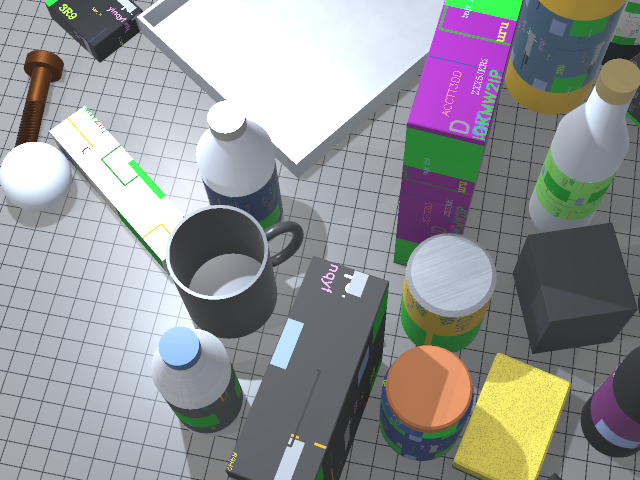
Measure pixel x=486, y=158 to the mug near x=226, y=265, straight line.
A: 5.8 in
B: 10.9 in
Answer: B
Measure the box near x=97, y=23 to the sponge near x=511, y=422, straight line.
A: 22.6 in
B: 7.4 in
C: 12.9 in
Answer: A
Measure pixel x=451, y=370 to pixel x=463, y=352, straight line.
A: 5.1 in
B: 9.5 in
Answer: A
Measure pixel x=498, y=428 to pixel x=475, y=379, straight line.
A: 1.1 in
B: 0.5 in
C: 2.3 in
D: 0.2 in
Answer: C
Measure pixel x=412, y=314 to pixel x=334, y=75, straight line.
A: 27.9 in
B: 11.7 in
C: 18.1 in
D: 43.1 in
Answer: B
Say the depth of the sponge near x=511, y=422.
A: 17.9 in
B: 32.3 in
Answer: B
